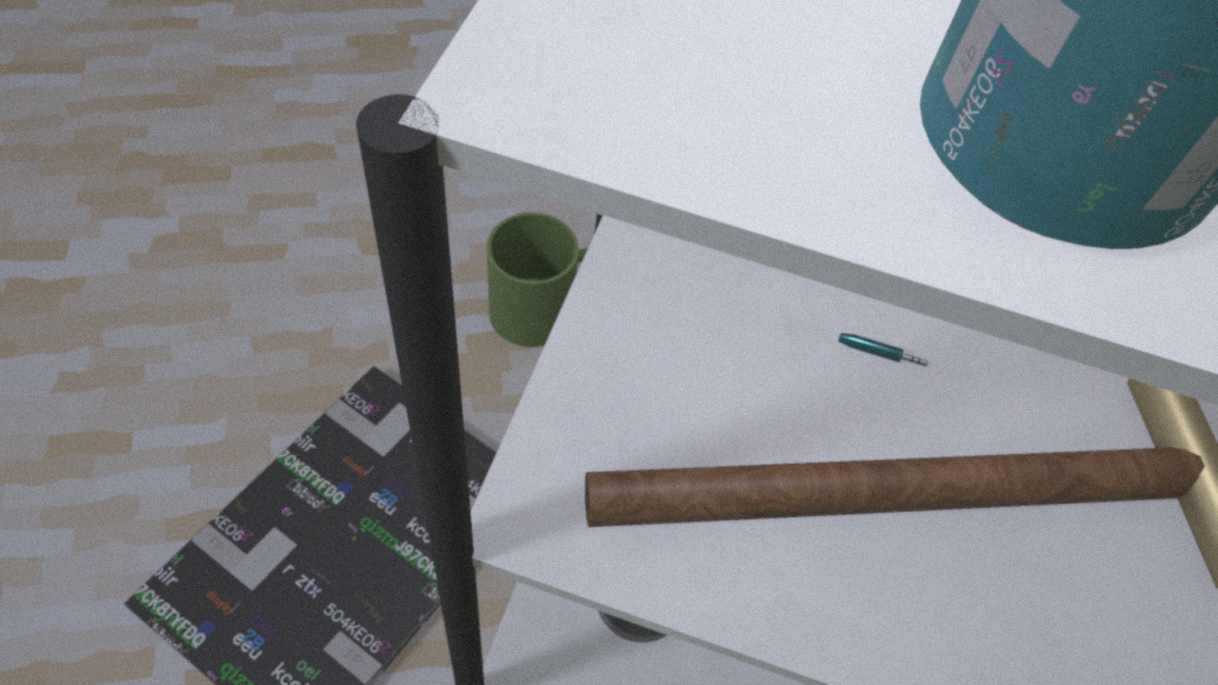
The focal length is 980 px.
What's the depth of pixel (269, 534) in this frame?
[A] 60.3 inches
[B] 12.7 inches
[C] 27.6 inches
[C] 27.6 inches
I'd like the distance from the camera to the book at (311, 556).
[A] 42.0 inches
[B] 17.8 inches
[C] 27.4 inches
[C] 27.4 inches
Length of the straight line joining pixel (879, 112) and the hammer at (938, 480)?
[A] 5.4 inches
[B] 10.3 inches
[B] 10.3 inches
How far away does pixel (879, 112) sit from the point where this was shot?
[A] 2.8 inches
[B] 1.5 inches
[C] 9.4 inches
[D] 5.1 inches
[C] 9.4 inches
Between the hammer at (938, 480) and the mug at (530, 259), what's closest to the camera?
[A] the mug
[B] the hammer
[B] the hammer
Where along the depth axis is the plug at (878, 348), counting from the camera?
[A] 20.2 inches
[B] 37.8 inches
[A] 20.2 inches
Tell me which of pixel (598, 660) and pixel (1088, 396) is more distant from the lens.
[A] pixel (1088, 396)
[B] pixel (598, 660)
[B] pixel (598, 660)
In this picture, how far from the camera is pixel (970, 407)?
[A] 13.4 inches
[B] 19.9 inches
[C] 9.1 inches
[B] 19.9 inches
